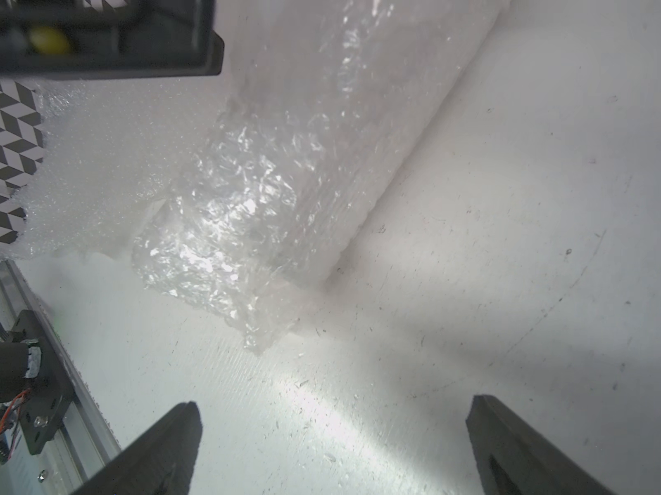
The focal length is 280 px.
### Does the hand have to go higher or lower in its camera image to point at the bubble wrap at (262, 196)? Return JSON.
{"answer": "up"}

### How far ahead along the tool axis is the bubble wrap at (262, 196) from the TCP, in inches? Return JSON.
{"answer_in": 2.8}

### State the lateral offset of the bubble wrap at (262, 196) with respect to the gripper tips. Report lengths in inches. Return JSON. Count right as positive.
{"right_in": -1.1}

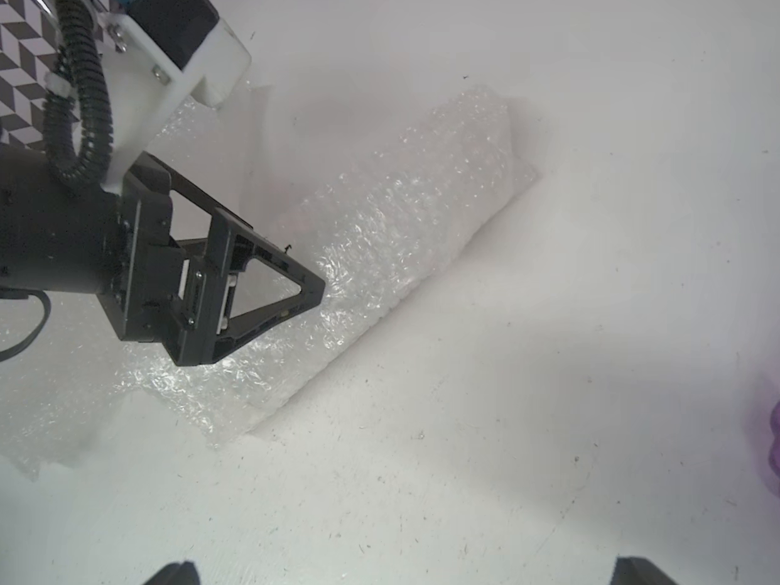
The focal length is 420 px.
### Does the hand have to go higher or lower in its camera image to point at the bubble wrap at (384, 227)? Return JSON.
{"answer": "up"}

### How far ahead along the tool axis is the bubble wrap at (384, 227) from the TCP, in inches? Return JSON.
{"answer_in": 9.4}

